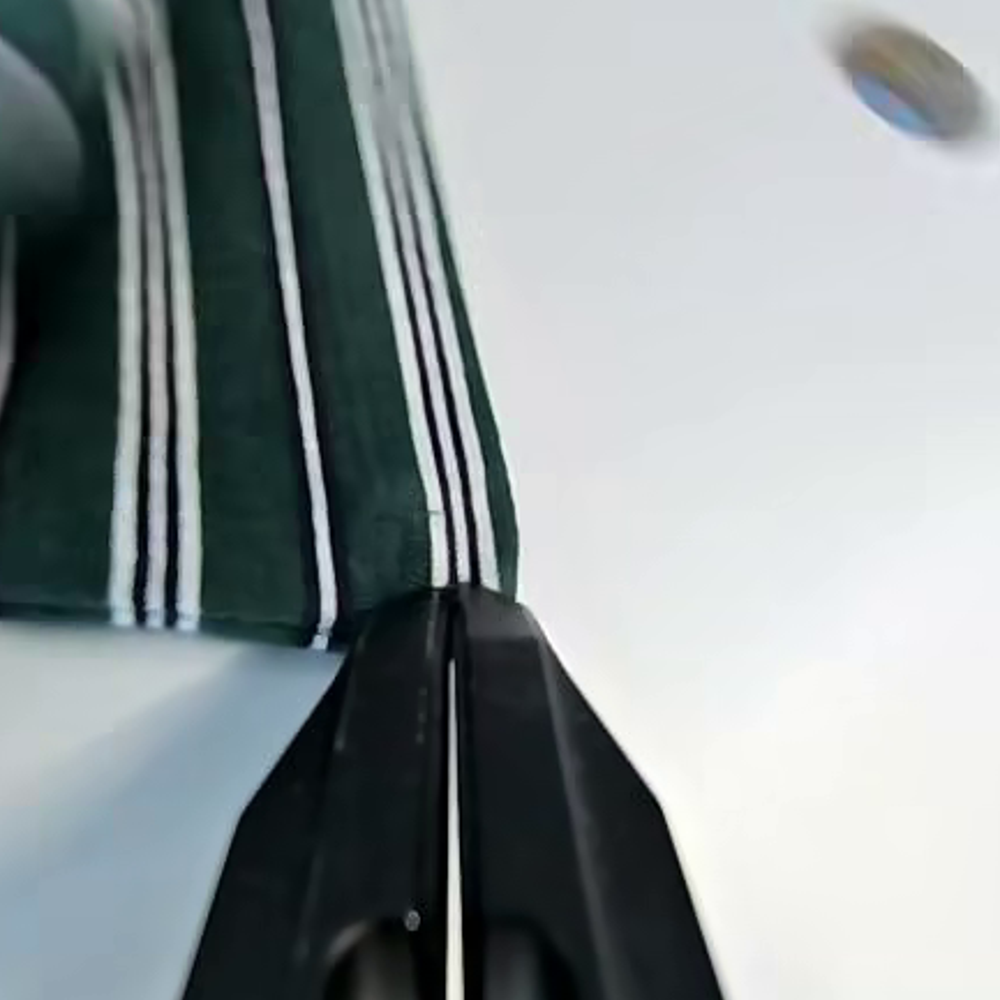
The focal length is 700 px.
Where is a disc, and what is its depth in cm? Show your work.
Position in the image: (913, 81)
Edges: (840, 27), (982, 137)
Apparent size = √((982 − 840)² + (137 − 27)²) = 180 px
True size ≈ 5.7 cm
Distance = focal length × true size / apparent size = 700 × 5.7 / 180 = 22.2 cm
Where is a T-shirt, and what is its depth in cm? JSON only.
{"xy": [209, 336], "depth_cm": 11.2}
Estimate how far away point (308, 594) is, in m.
0.10
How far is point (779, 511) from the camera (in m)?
0.14
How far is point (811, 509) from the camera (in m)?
0.15
